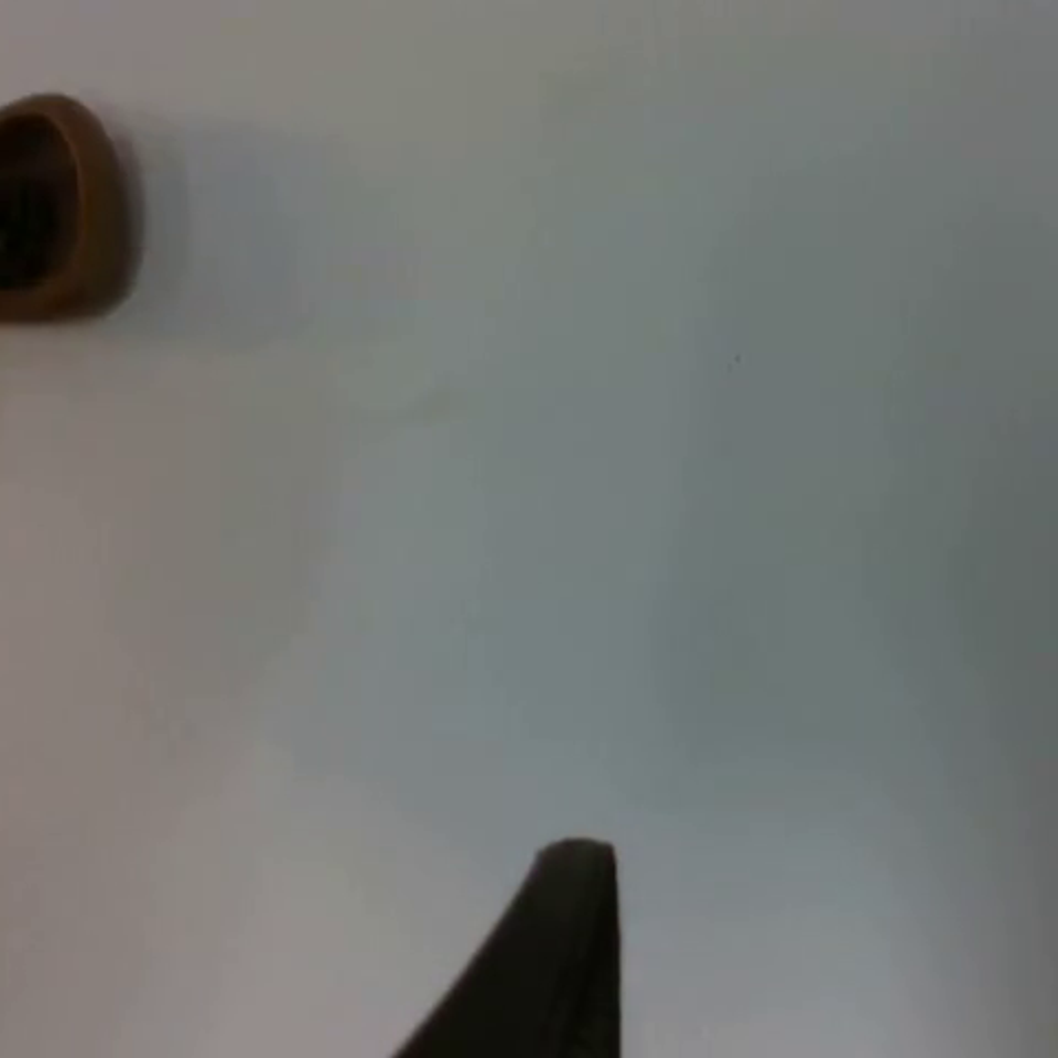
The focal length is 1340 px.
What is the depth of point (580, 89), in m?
0.425
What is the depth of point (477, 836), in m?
0.388
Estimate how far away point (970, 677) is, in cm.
37.4
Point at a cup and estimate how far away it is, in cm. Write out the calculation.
Pixel: (42, 206)
Opposite edges: (56, 95), (56, 320)
Apparent size = 320 - 95 = 225 px
Physical size ≈ 7.0 cm
Depth = focal length * physical size / apparent size = 1340 * 7.0 / 225 = 41.7 cm
